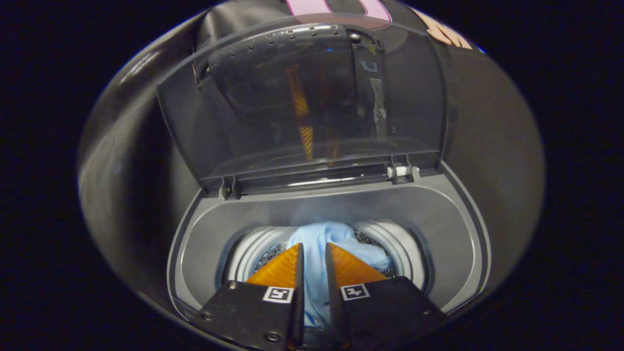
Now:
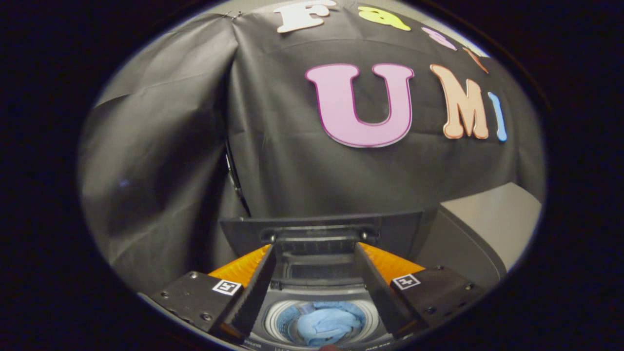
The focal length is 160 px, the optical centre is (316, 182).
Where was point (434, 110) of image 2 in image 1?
out of view
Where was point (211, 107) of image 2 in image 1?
out of view
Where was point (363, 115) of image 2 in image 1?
[340, 8]
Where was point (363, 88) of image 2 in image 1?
out of view
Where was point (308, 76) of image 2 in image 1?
out of view
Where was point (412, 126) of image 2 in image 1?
[396, 20]
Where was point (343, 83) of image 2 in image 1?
out of view
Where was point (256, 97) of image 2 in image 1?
out of view
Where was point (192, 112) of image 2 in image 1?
out of view
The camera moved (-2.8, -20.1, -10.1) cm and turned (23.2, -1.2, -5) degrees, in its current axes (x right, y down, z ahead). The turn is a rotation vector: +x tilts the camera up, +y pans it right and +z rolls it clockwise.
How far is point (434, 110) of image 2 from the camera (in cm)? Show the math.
Match in image 1: out of view, so can't triangulate
Estimated depth: about 33.9 cm
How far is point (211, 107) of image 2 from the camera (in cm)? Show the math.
Match in image 1: out of view, so can't triangulate
Estimated depth: about 30.5 cm
